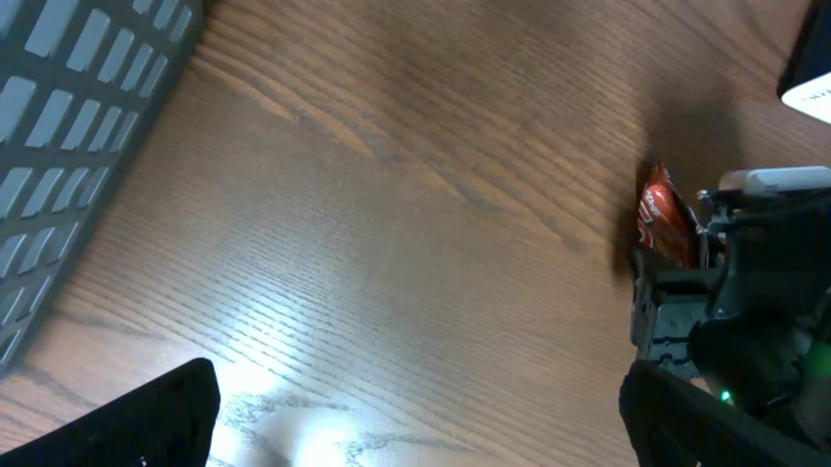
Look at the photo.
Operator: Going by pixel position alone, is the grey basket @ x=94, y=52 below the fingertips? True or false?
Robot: False.
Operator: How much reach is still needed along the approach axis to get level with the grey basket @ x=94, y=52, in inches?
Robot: Roughly 5 inches ahead of the tips.
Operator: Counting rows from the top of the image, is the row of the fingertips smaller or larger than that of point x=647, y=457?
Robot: The row number is smaller for the fingertips.
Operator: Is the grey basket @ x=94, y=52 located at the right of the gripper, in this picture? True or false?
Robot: False
